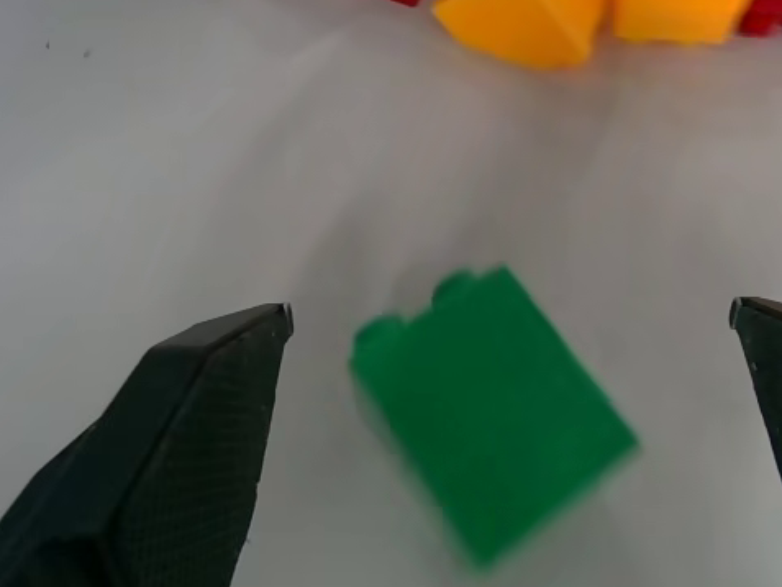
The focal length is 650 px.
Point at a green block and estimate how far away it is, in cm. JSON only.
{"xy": [491, 410], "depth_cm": 10.3}
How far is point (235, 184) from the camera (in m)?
0.146
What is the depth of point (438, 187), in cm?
15.1
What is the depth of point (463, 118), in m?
0.161
